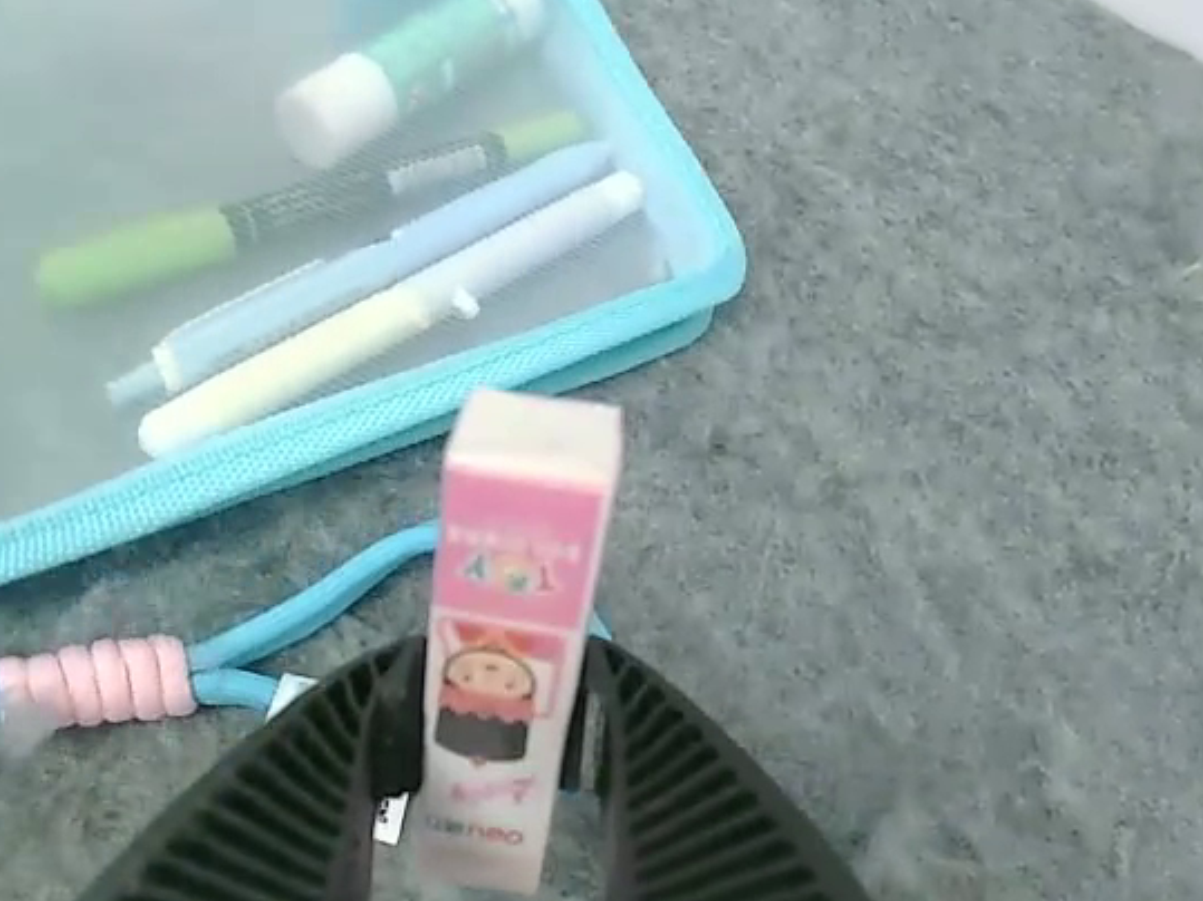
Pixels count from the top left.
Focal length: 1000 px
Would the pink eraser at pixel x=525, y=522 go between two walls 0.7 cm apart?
No
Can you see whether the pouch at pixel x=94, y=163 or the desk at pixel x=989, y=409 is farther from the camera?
The desk
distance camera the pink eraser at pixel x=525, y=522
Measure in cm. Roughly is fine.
10 cm
